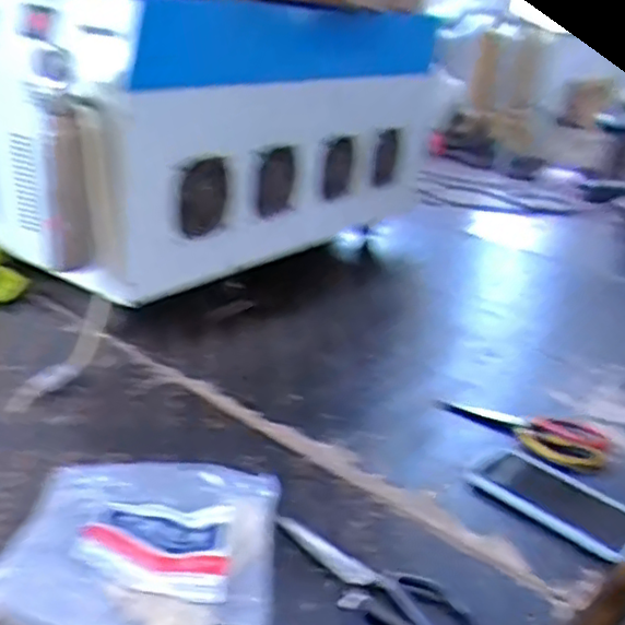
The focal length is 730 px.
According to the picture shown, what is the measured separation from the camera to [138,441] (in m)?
0.745

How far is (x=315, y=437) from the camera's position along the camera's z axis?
800mm

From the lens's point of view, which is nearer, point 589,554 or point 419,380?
point 589,554

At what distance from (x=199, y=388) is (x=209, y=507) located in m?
0.218

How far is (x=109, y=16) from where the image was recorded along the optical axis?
2.813 feet

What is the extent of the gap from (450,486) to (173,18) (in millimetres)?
814

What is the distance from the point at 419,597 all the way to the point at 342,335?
0.552 m

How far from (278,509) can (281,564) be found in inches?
2.62

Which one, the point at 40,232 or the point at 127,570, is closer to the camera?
the point at 127,570

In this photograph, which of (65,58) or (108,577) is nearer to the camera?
(108,577)

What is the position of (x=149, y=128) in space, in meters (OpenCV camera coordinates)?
(-0.249, -0.280, 1.103)

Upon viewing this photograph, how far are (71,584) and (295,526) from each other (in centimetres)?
20.9

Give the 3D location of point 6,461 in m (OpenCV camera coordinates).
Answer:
(-0.297, 0.145, 0.692)

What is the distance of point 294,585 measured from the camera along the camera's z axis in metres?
0.585

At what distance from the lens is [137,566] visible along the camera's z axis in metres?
0.551

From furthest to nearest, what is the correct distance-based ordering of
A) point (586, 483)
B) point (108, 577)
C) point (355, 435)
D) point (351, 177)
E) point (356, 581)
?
point (351, 177) → point (355, 435) → point (586, 483) → point (356, 581) → point (108, 577)

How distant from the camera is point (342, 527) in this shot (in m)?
0.659

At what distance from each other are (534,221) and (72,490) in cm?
161.3

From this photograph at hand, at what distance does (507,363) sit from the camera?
1029 millimetres

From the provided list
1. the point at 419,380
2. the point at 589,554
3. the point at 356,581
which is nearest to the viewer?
the point at 356,581

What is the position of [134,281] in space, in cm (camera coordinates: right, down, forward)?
(-25.3, -4.4, 102.7)

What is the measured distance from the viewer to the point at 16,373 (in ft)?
2.728

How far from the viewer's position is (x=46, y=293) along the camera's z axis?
3.388ft
